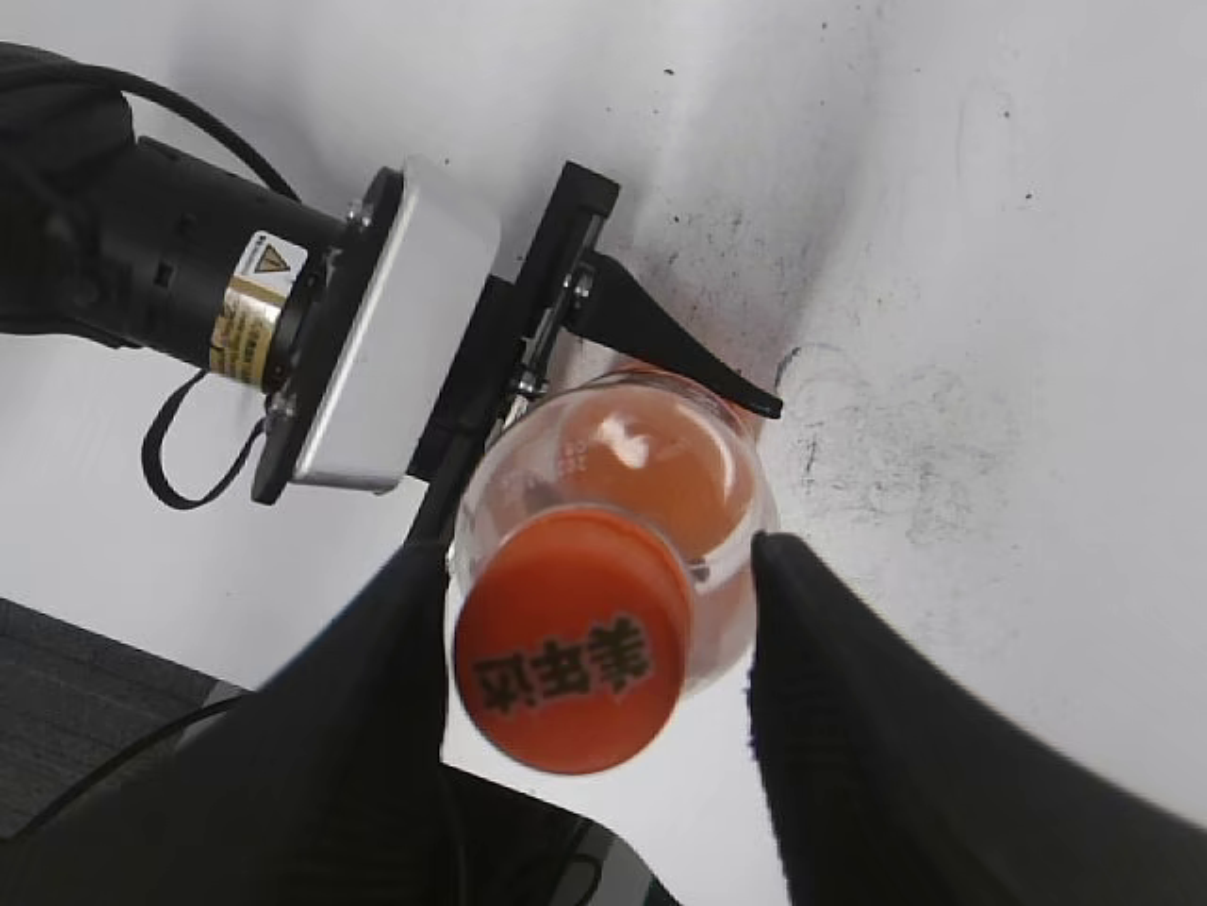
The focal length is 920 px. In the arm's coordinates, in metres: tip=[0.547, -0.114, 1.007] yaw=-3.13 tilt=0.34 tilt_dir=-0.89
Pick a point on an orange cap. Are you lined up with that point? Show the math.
Orange cap: at (570, 640)
Where the gripper would land: (598, 611)
Offset right in the image ≈ -0.002 m
Offset up in the image ≈ 0.001 m
Image right, in the arm's axes = (cos(yaw), sin(yaw)) = (cos(-3.13), sin(-3.13)) = (-1.000, -0.012)
Image up, in the arm's axes = (-sin(yaw), cos(yaw)) = (0.012, -1.000)
Move = offset right × image right + offset up × image up = -0.002 × (-1.000, -0.012) + 0.001 × (0.012, -1.000) = (0.002, -0.001) m
Goal = tip + move = (0.547, -0.114) + (0.002, -0.001) = (0.549, -0.115) m
Distance to move = √(0.002² + (-0.001)²) = 0.002 m
Lined up (within 0.02 m)? 0.002 < 0.02, so yes
